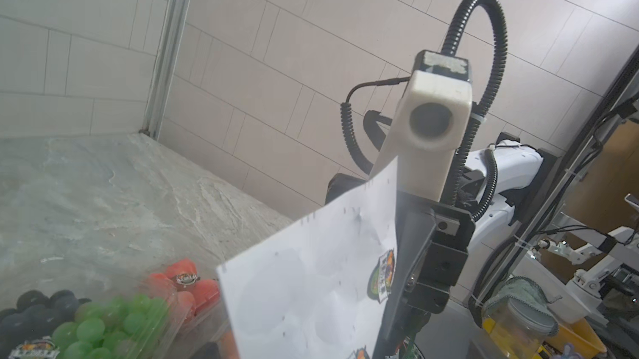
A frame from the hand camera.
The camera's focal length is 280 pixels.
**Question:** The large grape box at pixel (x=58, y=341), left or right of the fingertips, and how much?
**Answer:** Approximately 22.7cm to the left.

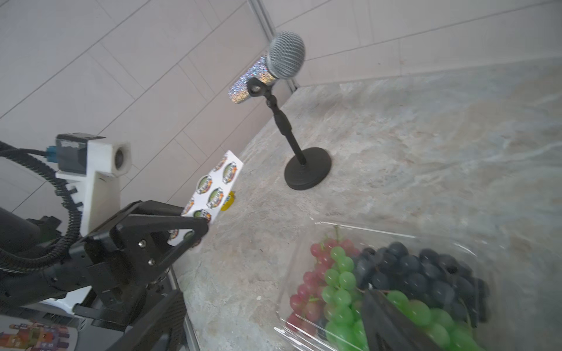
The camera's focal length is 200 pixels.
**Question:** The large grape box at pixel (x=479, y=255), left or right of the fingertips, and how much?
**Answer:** Approximately 24.3cm to the right.

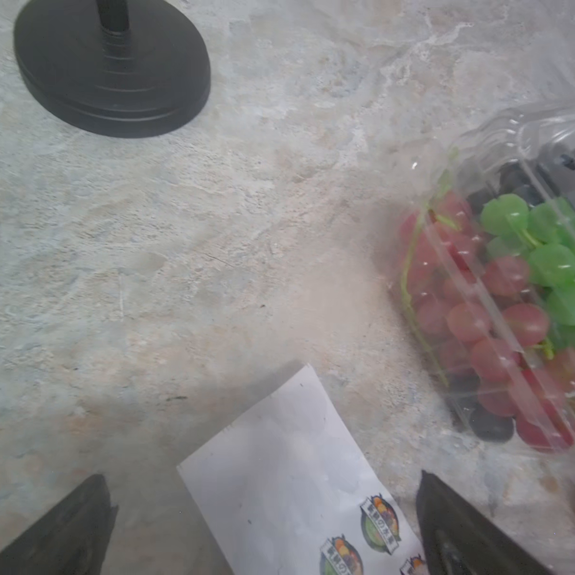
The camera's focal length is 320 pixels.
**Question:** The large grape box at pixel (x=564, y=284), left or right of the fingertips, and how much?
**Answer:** Approximately 13.3cm to the right.

